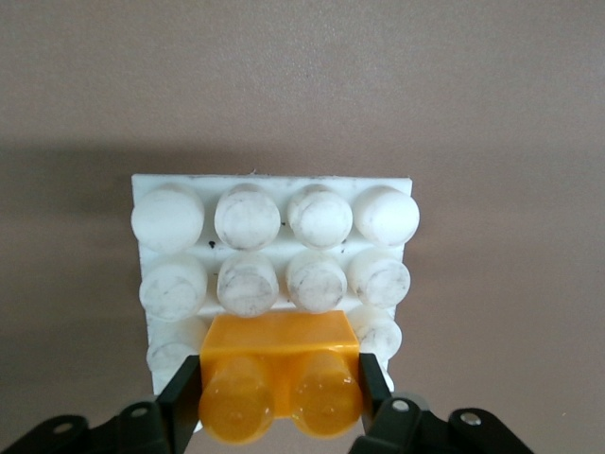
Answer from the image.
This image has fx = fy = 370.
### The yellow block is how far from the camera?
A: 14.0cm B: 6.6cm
A

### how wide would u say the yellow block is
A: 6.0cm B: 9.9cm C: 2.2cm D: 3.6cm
A

